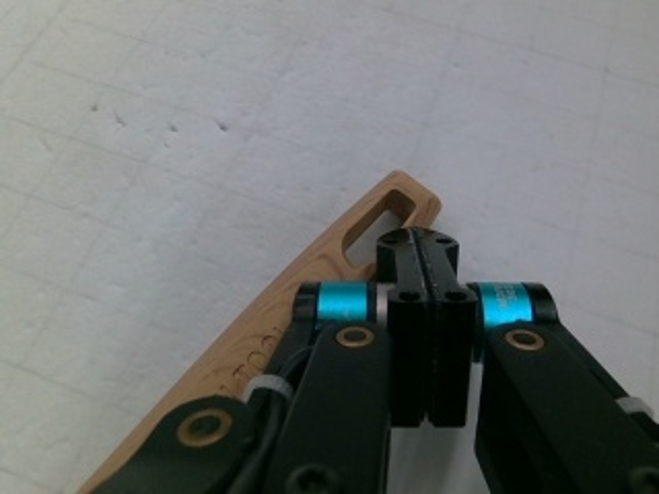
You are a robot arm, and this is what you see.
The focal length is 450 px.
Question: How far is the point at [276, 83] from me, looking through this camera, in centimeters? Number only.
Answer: 13.9

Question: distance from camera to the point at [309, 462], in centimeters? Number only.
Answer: 4.5

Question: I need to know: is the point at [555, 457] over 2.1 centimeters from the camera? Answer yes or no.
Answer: yes

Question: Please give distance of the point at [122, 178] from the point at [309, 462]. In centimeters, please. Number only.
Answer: 10.9

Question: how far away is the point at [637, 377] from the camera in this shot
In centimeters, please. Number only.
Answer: 10.1

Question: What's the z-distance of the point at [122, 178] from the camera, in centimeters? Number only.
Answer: 13.0

